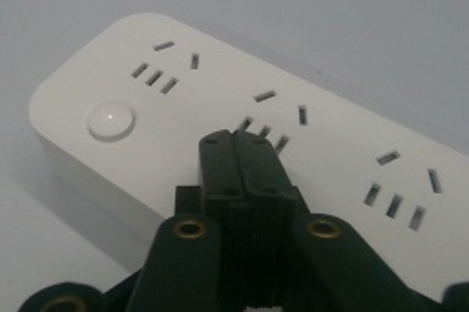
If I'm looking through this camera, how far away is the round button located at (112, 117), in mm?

Estimated at 126 mm.

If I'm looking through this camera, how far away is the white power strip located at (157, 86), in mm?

Estimated at 135 mm.

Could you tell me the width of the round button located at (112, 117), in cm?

Best guess: 1.4 cm.

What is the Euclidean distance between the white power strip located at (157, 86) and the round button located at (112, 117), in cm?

Roughly 2.0 cm.

